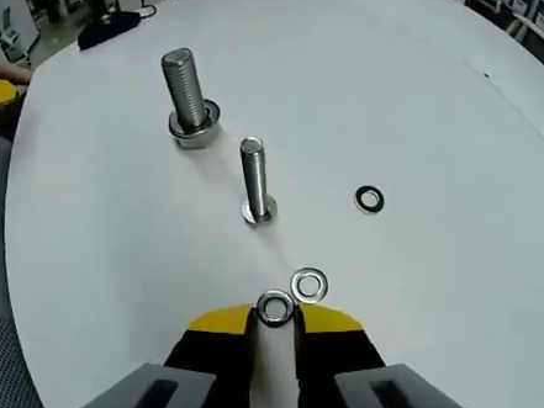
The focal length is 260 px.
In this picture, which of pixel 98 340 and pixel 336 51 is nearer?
pixel 98 340

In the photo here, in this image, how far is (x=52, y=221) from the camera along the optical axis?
5.63 inches

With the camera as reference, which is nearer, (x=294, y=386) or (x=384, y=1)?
(x=294, y=386)

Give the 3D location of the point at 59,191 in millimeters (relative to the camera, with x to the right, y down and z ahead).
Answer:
(-166, -8, 155)

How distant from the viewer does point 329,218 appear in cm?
14.7

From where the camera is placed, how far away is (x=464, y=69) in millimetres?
245

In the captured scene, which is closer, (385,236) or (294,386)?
(294,386)

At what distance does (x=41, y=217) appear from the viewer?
14.4 centimetres

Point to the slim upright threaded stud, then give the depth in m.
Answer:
[254, 181], 0.112 m

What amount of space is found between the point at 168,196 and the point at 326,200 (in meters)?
0.096

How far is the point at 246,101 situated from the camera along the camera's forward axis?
0.193 meters

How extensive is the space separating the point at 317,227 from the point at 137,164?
12.8 centimetres

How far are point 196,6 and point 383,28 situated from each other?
0.287 metres

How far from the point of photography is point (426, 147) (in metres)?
0.174

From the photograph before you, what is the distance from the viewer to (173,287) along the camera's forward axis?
0.417 ft

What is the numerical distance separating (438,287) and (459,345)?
0.042 meters

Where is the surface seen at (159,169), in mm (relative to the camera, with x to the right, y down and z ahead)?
(-75, -23, 163)

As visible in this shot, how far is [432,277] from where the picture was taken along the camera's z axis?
0.129 m
